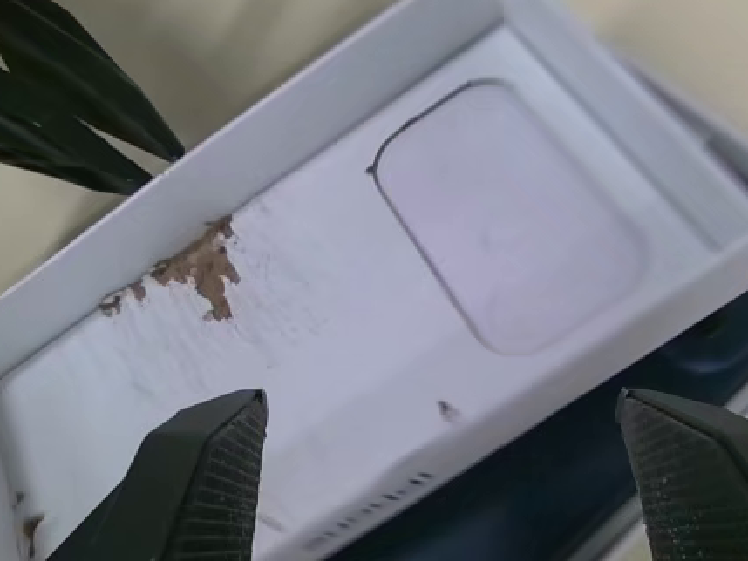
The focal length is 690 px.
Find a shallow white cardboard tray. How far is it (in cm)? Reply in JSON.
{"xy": [37, 401], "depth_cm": 19.9}
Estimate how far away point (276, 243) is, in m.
0.19
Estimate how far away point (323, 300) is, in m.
0.18
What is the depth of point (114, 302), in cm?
19.8
